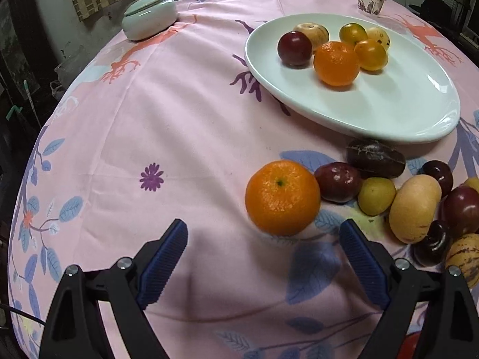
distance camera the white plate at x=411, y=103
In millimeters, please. 180 mm, roughly.
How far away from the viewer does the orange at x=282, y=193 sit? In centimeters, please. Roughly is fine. That's 11 cm.
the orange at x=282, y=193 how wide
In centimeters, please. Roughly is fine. Looks like 4 cm.
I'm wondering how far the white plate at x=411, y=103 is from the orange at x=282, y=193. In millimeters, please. About 186 mm.
